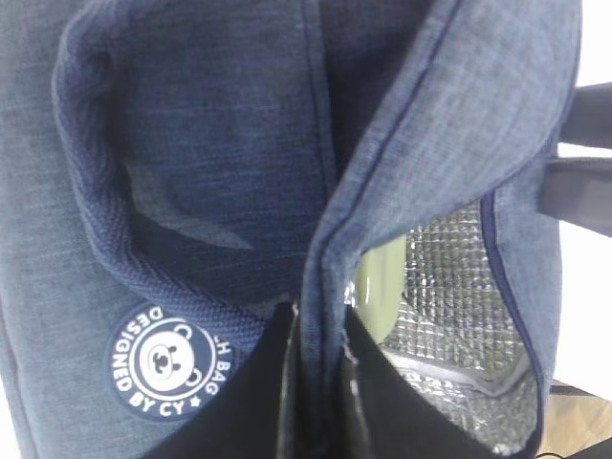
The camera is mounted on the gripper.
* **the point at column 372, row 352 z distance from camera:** 0.09 metres.
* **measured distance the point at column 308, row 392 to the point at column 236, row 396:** 0.02 metres.
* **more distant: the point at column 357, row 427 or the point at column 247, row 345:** The point at column 247, row 345.
